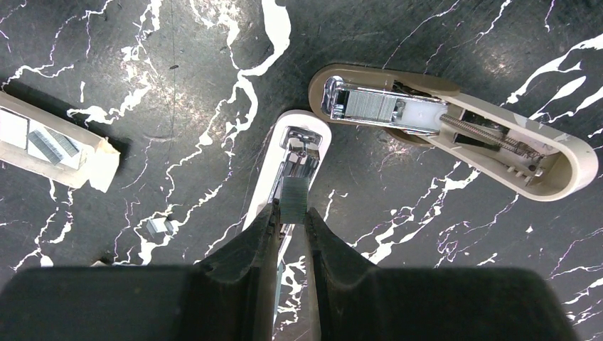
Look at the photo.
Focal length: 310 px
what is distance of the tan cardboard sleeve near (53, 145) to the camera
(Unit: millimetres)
159 millimetres
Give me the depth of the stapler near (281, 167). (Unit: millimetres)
162 millimetres
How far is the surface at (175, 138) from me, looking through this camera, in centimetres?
16.7 centimetres
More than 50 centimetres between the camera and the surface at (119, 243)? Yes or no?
no
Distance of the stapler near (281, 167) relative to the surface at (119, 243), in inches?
5.2 inches
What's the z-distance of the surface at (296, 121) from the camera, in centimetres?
15.4 centimetres
